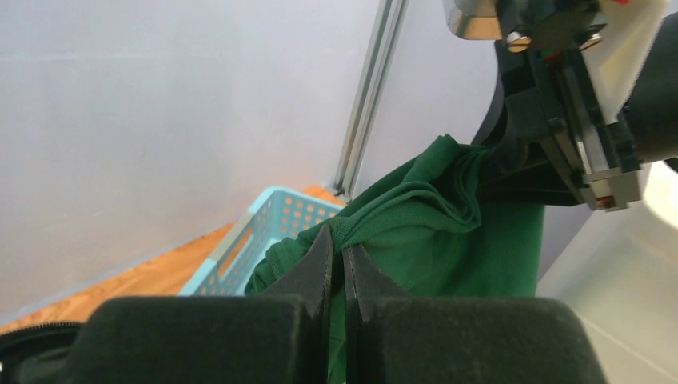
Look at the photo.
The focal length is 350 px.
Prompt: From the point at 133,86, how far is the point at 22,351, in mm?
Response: ~213 mm

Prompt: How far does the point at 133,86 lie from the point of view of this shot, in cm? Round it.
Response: ~30 cm

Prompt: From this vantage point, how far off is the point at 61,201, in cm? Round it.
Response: ~30 cm

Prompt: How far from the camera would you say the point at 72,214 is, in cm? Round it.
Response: ~32 cm

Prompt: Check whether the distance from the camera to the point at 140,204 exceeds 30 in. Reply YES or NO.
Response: NO

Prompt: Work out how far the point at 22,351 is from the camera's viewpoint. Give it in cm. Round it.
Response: ~22 cm

